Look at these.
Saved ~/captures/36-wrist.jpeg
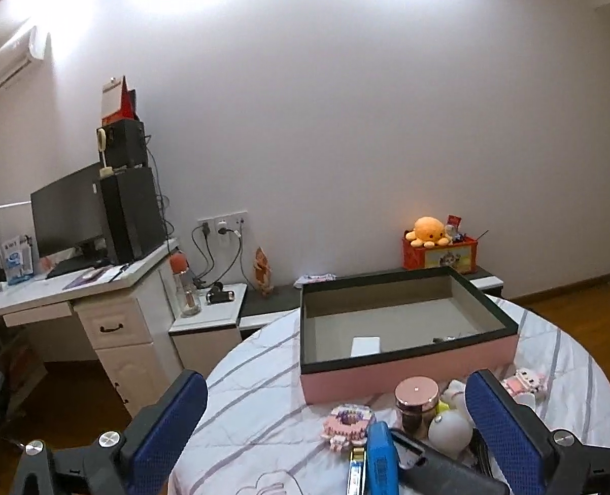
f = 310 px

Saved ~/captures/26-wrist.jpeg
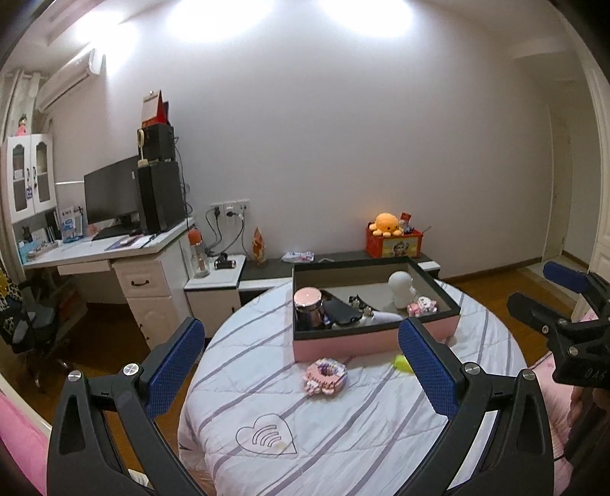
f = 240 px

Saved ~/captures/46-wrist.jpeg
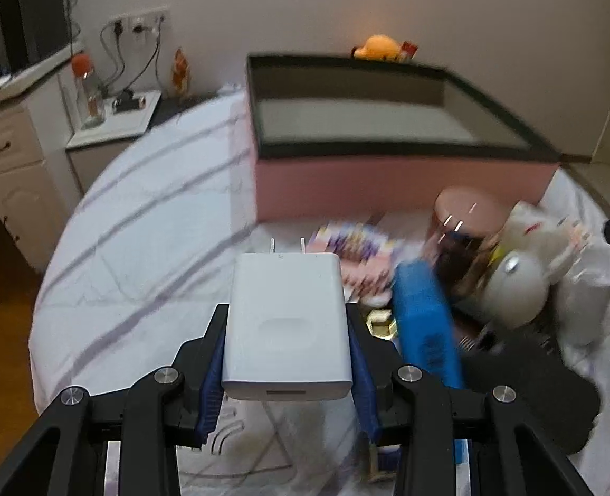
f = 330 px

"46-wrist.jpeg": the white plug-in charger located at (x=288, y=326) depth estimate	10 cm
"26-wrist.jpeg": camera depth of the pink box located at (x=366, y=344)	32 cm
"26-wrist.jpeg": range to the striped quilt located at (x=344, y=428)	21 cm
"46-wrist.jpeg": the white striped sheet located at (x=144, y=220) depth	21 cm
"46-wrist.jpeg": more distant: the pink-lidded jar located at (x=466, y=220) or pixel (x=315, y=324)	The pink-lidded jar located at (x=466, y=220)
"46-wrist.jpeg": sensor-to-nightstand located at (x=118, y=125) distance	89 cm
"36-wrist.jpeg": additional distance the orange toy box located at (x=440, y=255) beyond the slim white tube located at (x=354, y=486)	111 cm
